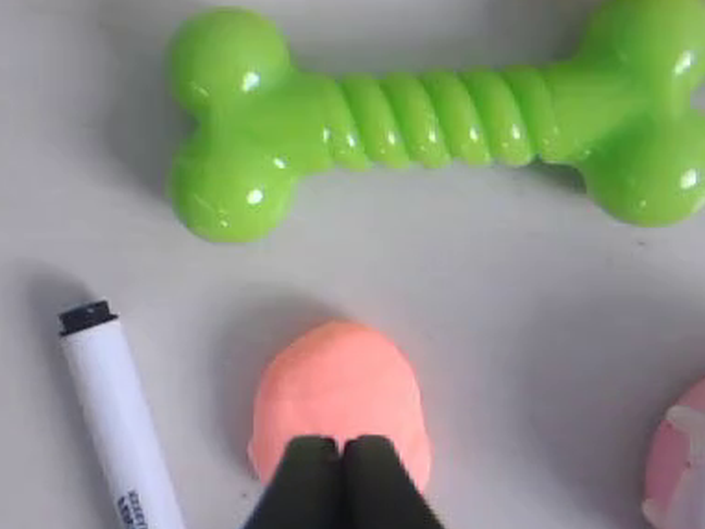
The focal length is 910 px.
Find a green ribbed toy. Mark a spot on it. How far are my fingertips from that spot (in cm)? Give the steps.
Where the fingertips would meet: at (343, 506), depth ≈ 12.0 cm
Green ribbed toy: at (604, 111), depth ≈ 21.2 cm
Forward = object depth - fingertip depth = 21.2 - 12.0 = 9.2 cm
Right of the fingertips ≈ 6.1 cm
Down from the fingertips ≈ -6.6 cm
Straight-line distance = √(forward² + right² + down²) = √(9.2² + 6.1² + (-6.6)²) = 12.9 cm
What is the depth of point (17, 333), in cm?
24.5
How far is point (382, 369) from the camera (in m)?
0.227
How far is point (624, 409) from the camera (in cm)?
23.6
